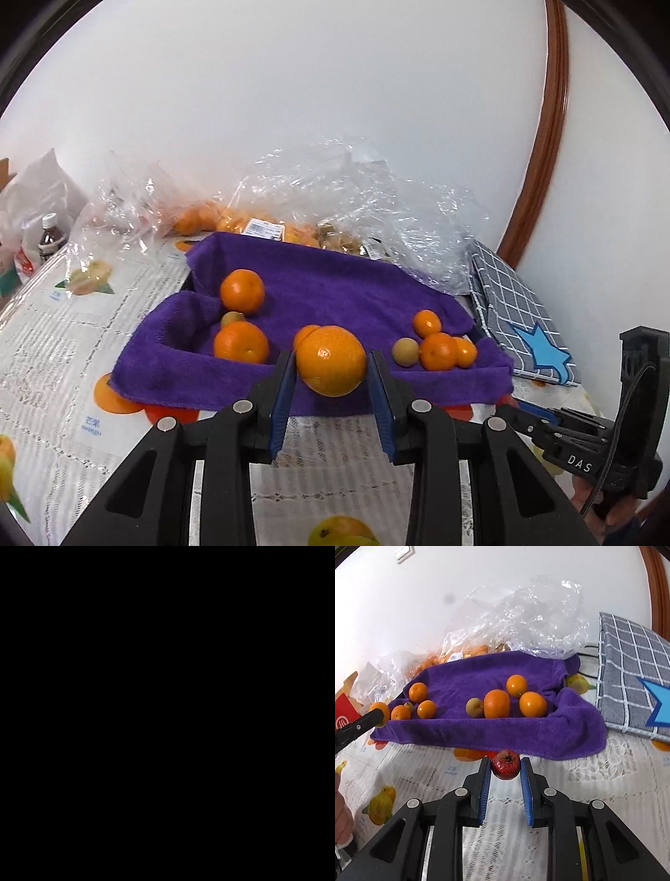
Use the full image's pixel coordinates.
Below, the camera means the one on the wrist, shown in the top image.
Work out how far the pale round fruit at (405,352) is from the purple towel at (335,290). 13.1 cm
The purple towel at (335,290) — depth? 32.8 cm
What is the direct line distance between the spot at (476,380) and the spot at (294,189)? 38.2 cm
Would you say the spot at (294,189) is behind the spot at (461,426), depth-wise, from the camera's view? Yes
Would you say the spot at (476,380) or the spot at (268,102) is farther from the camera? The spot at (268,102)
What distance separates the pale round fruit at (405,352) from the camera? 23.0 cm
